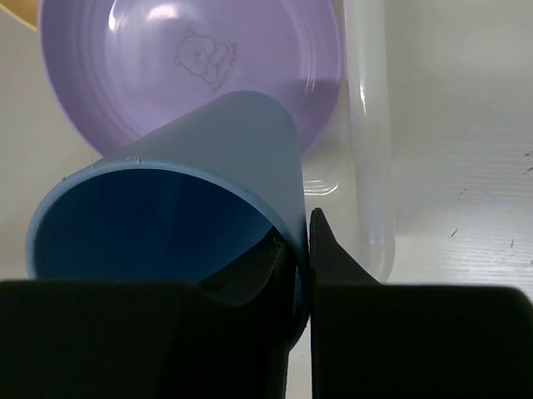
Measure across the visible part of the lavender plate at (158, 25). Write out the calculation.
True span ≈ 19.0 cm
Opposite edges: (42, 45), (341, 45)
Span in the image = 341 − 42 = 299 px
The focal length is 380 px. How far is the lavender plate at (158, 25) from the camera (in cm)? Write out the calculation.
Distance from the camera = focal length × true span ÷ span in the image = 380 × 19.0 ÷ 299 = 24.1 cm
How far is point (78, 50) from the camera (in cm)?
25.1
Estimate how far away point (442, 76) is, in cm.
29.2
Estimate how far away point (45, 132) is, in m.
0.331
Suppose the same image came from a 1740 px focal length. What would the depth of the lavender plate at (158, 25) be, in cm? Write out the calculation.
Distance from the camera = focal length × true span ÷ span in the image = 1740 × 19.0 ÷ 299 = 110.6 cm
